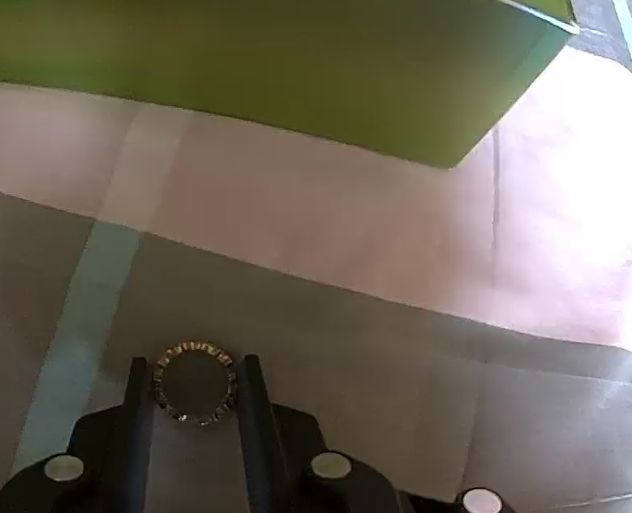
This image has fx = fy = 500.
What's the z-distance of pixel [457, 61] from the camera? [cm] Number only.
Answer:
10.9
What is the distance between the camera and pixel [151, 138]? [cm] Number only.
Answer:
14.0
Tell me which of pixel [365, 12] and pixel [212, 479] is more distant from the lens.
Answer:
pixel [212, 479]
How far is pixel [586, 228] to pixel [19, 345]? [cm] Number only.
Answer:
19.0
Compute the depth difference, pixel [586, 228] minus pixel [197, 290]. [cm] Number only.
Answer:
3.4
